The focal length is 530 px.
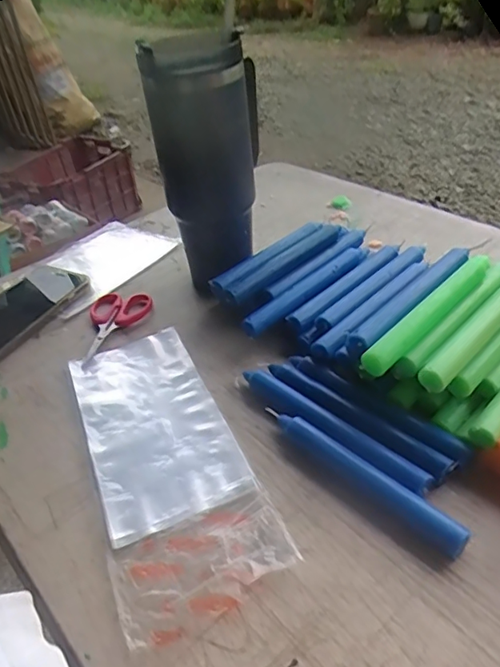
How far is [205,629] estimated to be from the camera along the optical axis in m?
0.30

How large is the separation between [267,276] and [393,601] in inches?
11.55

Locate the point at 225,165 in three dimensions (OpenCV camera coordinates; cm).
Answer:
(-2.2, -15.1, 47.7)

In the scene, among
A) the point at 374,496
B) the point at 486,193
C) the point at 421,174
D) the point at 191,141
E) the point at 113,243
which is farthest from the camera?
the point at 421,174

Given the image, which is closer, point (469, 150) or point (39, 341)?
point (39, 341)

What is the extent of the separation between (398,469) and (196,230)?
0.30 m

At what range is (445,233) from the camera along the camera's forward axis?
1.910 ft

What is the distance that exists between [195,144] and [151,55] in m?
0.08

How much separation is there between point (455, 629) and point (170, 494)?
7.34 inches

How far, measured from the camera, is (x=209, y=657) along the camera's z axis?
0.947 ft

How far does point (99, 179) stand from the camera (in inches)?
88.41

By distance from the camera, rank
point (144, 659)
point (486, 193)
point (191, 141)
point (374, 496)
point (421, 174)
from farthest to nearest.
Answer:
point (421, 174), point (486, 193), point (191, 141), point (374, 496), point (144, 659)

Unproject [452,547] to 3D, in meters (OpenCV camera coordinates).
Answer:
(0.120, 0.126, 0.315)

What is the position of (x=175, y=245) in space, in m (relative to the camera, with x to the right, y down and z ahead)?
(-0.090, -0.106, 0.645)

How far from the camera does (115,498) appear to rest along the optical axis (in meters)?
0.36

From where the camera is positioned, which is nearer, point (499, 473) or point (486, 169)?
point (499, 473)

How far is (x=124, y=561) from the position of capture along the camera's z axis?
0.33m

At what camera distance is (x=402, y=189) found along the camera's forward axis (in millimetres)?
2330

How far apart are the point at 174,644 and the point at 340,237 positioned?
404mm

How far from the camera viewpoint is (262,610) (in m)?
0.30

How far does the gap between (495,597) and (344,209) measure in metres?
0.49

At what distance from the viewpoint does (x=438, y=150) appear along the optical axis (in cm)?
262.0
